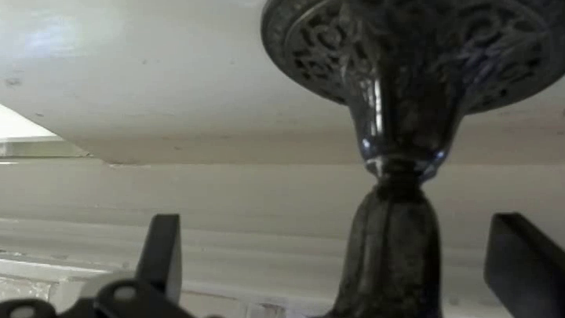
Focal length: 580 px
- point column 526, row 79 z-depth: 7 in
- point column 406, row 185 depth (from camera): 6 in
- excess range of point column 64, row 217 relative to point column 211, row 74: 5 in
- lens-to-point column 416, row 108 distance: 6 in
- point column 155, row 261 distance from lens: 5 in
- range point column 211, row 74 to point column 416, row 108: 4 in
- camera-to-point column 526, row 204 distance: 10 in
